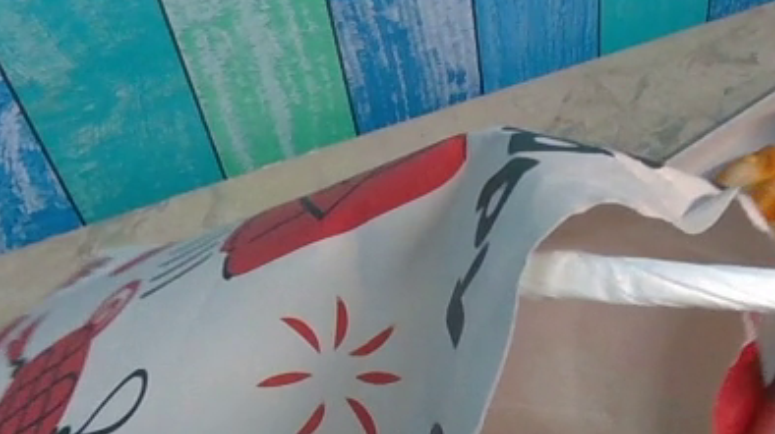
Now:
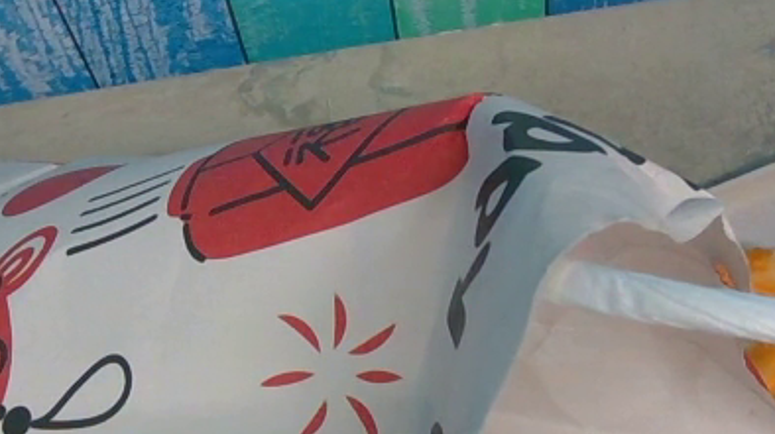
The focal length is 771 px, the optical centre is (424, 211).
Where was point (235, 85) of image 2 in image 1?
[74, 248]
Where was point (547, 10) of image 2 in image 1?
[357, 131]
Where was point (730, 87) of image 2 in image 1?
hidden
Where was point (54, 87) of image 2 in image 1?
out of view
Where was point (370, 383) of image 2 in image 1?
moved
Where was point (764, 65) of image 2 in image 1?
hidden
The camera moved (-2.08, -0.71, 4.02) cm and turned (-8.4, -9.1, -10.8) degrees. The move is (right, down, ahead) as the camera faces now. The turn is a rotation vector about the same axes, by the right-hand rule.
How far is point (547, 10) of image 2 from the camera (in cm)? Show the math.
Same point in image 1: (357, 131)
Lens distortion: small
Without the rotation = (357, 131) rotated by (8.4, 9.1, 10.8) degrees = (507, 15)
Parallax in x = 507 - 547 = -40 px
Pixels from centre = 507 - 424 = 83 px
Depth = (focal length * move right - pixels from centre * move ahead) / parallax = (771 * (-2.08) - 83 * 4.02) / (-40) = (-1603.68 - 333.66) / (-40) = -1937.34 / (-40) = 48.4 cm
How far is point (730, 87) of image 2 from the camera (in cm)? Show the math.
Same point in image 1: hidden, so can't triangulate
Estimated depth ~ 40.4 cm
